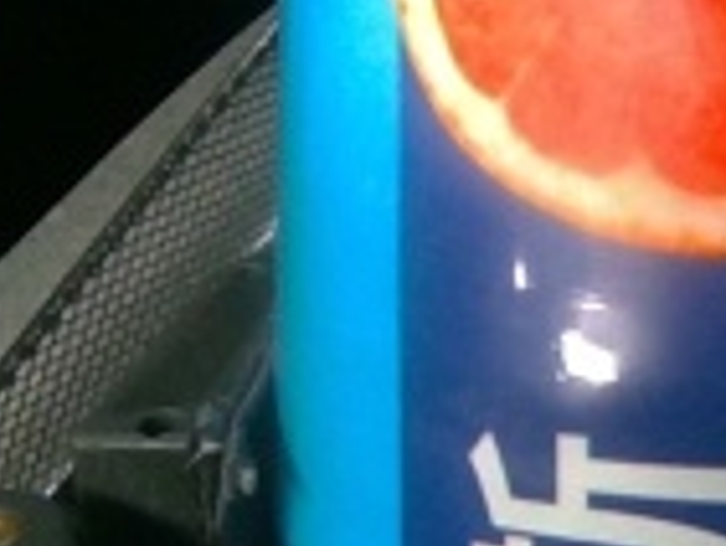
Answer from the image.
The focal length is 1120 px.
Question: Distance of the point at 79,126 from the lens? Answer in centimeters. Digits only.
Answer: 128.9

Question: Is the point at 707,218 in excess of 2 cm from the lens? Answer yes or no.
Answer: yes

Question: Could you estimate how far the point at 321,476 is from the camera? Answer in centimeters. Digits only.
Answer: 6.7

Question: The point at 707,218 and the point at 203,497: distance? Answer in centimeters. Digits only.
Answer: 3.6

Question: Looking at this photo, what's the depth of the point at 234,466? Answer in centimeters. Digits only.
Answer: 7.3

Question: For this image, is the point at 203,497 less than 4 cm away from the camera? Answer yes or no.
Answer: no

